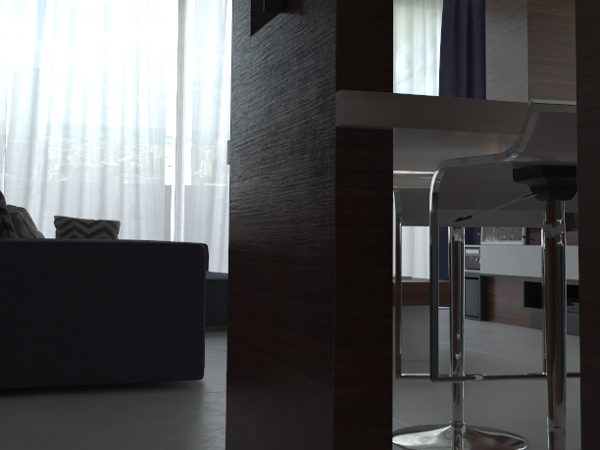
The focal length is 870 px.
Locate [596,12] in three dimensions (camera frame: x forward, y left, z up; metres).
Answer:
(0.82, -0.28, 0.20)

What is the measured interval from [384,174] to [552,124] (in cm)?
29

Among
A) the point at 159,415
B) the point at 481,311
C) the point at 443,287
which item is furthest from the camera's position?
the point at 481,311

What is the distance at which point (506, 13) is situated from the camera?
5.58 m

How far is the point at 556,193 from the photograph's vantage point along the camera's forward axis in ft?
5.44

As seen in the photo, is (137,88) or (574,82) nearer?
(574,82)

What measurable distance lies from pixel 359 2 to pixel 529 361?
2664 mm

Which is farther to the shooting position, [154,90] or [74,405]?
[154,90]

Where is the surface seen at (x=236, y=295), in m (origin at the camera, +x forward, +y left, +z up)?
(2.06, 0.15, -0.17)

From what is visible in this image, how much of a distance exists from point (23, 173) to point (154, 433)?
413cm

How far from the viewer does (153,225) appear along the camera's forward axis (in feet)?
20.7

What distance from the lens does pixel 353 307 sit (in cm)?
147

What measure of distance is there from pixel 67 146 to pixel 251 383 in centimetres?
452

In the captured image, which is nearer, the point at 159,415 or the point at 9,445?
the point at 9,445

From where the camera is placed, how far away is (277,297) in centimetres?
176

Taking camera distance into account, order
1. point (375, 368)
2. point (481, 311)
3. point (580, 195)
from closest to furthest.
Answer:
point (580, 195) < point (375, 368) < point (481, 311)

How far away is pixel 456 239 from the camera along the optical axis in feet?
7.38

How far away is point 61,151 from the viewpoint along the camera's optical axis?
20.0 feet

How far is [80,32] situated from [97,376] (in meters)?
3.90

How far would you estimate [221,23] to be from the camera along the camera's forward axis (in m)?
6.39

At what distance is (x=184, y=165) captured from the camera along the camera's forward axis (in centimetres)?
649

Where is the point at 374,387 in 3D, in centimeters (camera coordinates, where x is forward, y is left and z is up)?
(148, -13, -27)

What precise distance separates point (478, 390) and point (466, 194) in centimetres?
136
